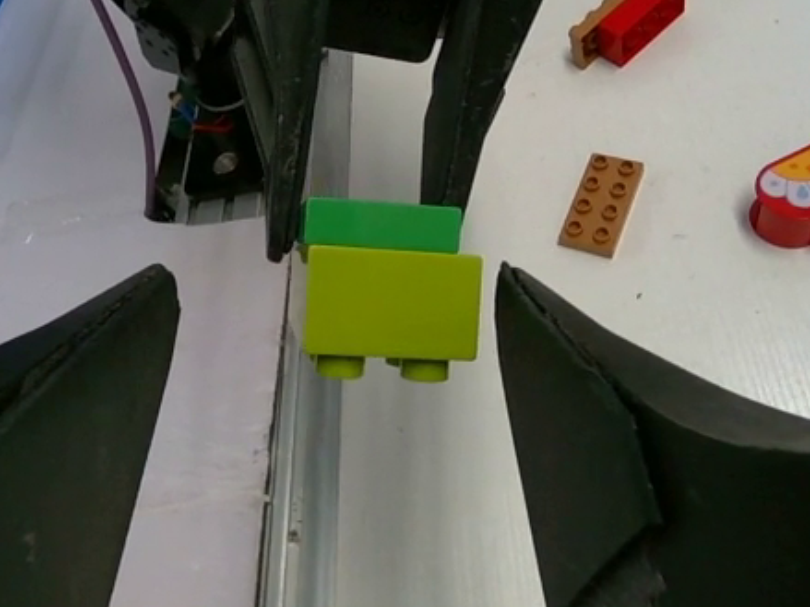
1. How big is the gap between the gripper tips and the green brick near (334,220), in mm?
Close to 14mm.
